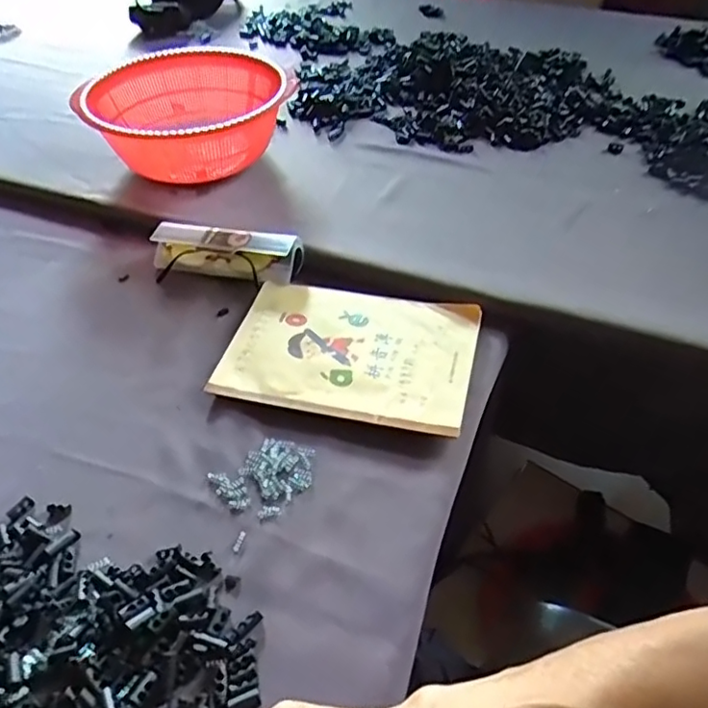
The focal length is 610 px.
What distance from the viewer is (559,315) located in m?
0.538

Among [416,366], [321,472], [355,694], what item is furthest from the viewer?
[416,366]

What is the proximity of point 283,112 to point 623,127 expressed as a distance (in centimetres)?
45.8

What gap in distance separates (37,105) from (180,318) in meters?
0.549

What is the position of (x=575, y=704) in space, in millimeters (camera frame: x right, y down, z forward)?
(109, 173, 299)

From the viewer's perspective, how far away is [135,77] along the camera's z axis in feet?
2.521

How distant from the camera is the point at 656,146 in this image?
0.751 m

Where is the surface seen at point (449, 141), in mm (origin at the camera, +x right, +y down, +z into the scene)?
(123, -273, 782)

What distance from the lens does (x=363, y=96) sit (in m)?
0.877

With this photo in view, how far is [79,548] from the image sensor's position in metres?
0.415

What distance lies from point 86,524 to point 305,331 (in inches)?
9.17

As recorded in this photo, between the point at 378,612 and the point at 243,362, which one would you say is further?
the point at 243,362

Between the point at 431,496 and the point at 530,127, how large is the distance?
0.566m

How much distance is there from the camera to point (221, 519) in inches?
16.89

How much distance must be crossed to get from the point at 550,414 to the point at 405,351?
0.249m

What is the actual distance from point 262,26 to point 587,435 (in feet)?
3.073

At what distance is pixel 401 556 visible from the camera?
0.405m

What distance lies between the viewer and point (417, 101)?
0.870 m

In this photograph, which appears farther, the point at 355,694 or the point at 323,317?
the point at 323,317

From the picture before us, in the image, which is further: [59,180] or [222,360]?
[59,180]

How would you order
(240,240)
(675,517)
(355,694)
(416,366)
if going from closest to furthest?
(355,694) < (416,366) < (240,240) < (675,517)

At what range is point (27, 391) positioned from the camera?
0.526 metres

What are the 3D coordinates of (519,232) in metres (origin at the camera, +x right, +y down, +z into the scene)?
(0.192, -0.141, 0.703)
